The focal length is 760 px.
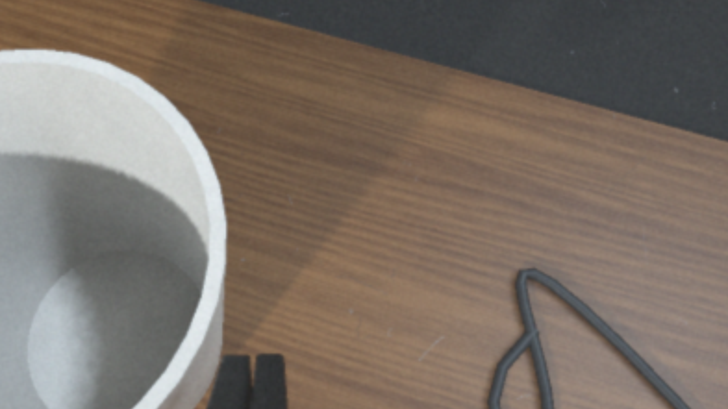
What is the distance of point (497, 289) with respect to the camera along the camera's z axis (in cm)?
24.2

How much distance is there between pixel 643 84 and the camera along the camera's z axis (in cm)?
27.2

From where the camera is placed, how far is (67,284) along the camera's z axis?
9.10 inches

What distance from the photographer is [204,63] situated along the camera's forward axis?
0.264m

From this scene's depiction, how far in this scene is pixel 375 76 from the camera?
26.6cm

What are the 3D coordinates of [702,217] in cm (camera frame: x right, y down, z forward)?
(10.9, 0.4, 25.3)

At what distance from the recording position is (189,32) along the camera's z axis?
0.269 meters

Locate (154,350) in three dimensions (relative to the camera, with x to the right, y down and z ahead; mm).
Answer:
(-63, 44, 226)

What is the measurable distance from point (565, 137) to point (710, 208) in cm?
5.0

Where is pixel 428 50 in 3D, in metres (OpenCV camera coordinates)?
(0.023, -0.056, 0.273)

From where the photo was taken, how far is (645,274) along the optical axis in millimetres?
246

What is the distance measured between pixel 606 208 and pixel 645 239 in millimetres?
15

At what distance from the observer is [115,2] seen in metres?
0.272

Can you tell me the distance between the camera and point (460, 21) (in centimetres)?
27.8
